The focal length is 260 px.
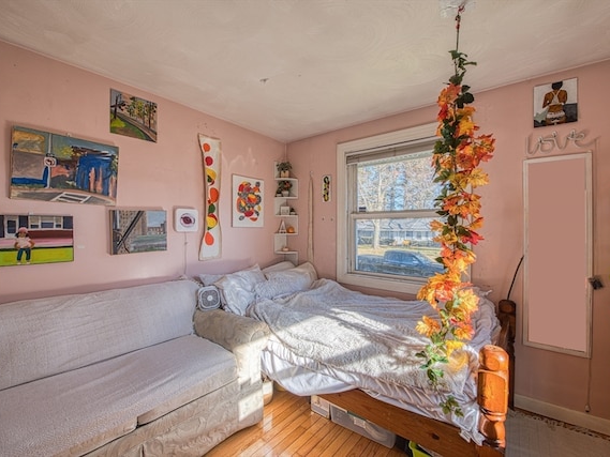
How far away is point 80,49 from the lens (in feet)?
5.71

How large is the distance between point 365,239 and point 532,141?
169cm

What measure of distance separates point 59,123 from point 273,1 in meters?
1.73

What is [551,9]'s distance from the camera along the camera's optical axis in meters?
1.34

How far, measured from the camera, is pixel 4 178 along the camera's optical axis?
169 centimetres

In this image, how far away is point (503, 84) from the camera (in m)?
2.07

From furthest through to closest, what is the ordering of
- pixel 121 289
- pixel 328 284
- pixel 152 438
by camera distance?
1. pixel 328 284
2. pixel 121 289
3. pixel 152 438

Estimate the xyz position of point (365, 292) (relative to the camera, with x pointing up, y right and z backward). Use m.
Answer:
(-0.73, 0.68, -2.90)

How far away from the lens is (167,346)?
6.32 feet

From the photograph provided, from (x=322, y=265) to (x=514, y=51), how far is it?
2.53m

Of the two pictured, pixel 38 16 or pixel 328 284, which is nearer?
pixel 38 16

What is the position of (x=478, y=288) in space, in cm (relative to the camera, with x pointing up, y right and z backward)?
(-51, 147, -215)

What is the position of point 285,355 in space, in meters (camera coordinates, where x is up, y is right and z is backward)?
(-0.95, -0.14, -1.92)

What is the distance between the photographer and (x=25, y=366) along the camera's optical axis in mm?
1504

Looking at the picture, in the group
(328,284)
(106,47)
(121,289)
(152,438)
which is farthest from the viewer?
(328,284)

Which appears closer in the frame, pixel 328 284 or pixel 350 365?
pixel 350 365

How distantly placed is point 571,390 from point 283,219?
10.1 feet

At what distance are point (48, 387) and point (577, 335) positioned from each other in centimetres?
341

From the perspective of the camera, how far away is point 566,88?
186 centimetres

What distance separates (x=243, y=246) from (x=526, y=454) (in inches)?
112

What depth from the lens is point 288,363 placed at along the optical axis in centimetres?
191

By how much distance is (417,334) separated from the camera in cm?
170

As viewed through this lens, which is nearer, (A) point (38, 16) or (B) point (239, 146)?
(A) point (38, 16)
